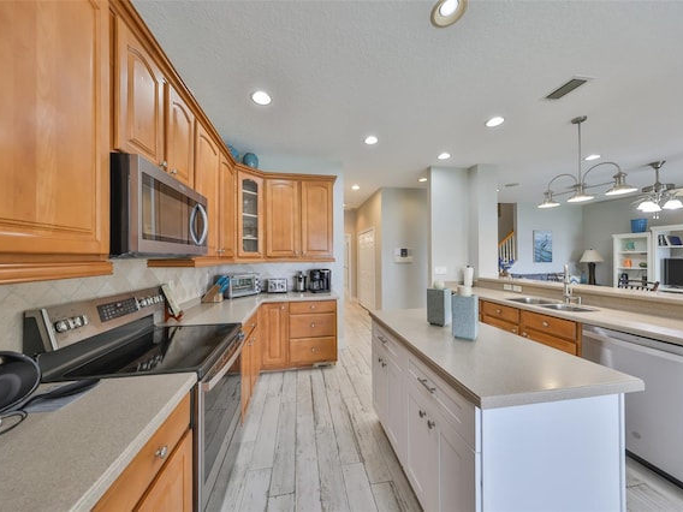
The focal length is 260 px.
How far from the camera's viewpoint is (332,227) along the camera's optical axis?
3.49 meters

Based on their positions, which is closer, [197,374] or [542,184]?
[197,374]

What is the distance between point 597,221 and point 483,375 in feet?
28.2

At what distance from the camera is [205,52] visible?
1757 millimetres

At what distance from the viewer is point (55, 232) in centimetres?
77

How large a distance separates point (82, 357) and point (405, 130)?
3120 millimetres

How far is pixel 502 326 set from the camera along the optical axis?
2954 millimetres

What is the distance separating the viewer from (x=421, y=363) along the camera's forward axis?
1303 millimetres

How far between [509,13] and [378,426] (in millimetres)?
2856

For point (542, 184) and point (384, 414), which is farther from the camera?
point (542, 184)

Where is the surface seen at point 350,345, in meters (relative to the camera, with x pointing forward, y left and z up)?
(4.07, -0.14, -1.37)

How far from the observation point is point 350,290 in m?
8.00

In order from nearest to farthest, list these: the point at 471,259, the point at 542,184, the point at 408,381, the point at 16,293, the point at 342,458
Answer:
the point at 16,293
the point at 408,381
the point at 342,458
the point at 471,259
the point at 542,184

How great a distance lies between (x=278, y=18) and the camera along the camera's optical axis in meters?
1.51

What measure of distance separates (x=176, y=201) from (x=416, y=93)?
2.02 metres

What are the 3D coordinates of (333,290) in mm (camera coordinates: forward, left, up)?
(3672, 104, -473)

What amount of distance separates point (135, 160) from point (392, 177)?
4142mm

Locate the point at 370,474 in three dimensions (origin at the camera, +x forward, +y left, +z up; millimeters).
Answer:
(1649, -185, -1356)

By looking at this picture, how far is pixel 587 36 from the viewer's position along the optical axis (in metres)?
1.63

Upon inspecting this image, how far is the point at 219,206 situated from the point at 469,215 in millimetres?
3633

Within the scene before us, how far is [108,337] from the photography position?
4.50ft

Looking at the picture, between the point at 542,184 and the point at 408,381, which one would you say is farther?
the point at 542,184

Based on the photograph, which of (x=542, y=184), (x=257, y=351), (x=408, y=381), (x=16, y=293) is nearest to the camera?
(x=16, y=293)
